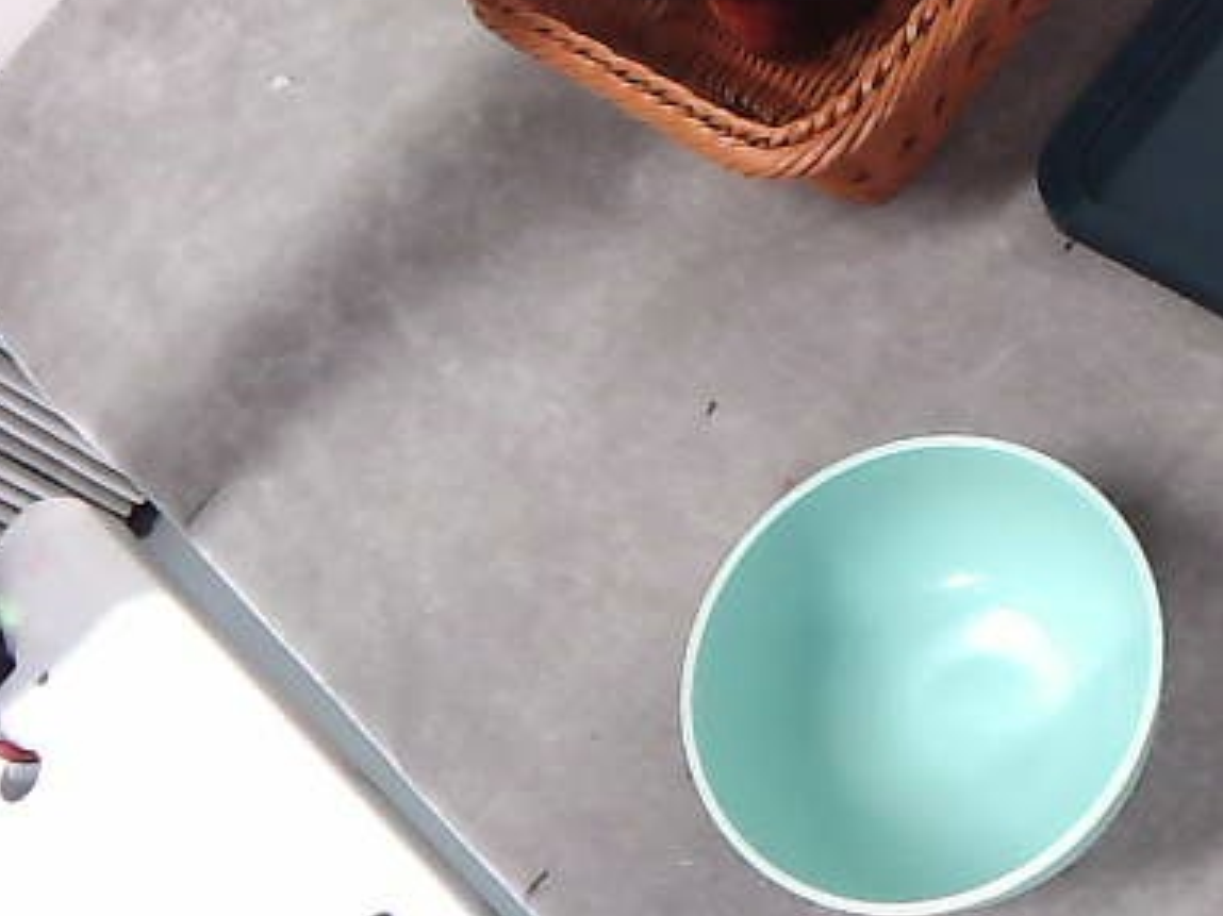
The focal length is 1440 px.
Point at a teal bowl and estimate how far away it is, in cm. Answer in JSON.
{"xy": [927, 646], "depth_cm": 39.5}
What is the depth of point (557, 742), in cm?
44.1
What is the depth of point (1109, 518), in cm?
32.0
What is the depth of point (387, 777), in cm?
47.0
